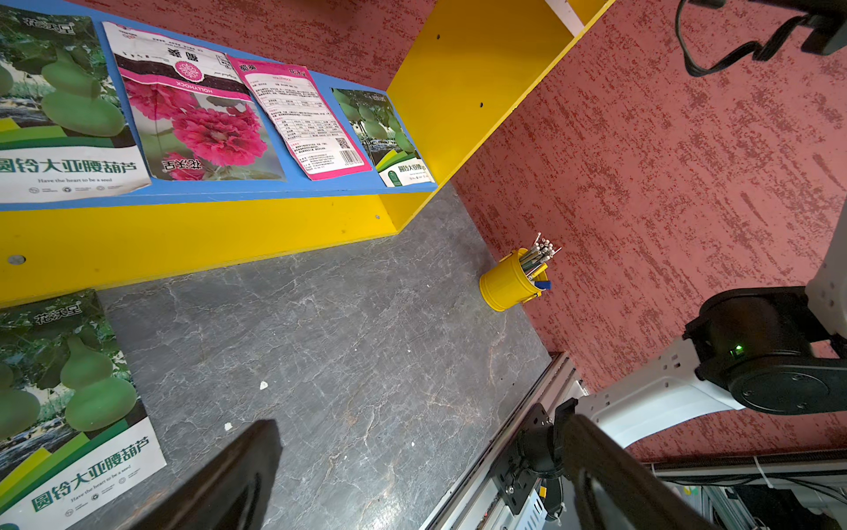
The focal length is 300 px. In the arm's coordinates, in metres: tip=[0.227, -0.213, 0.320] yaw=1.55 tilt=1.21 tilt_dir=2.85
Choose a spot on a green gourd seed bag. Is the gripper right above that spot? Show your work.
Green gourd seed bag: pixel (69, 403)
Where the gripper would land: (239, 483)
Gap right in the picture: about -0.151 m
Gap up in the picture: about 0.049 m
Picture right, in the arm's axes = (cos(yaw), sin(yaw)) = (cos(1.55), sin(1.55)) = (0.021, 1.000)
Picture up, in the arm's axes = (-sin(yaw), cos(yaw)) = (-1.000, 0.021)
Move = gap right * picture right + gap up * picture up = -0.151 * (0.021, 1.000) + 0.049 * (-1.000, 0.021) = (-0.052, -0.150) m
Target = tip + move = (0.227, -0.213) + (-0.052, -0.150) = (0.175, -0.363) m
Length of the move = sqrt((-0.052)^2 + (-0.150)^2) = 0.159 m
Lined up (within 0.02 m)? 0.159 >= 0.02, so no
